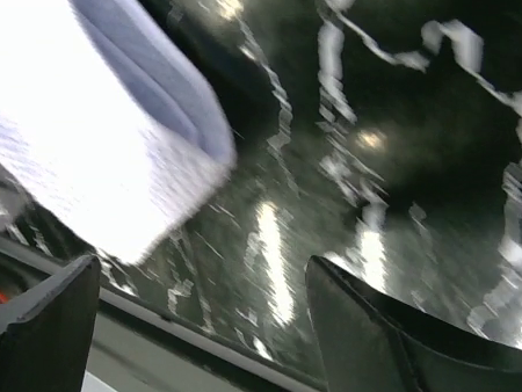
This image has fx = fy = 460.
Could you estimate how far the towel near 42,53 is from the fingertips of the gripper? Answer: 10.3 centimetres away.
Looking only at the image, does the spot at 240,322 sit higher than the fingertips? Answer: No.
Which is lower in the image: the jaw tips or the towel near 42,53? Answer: The jaw tips are lower in the image.
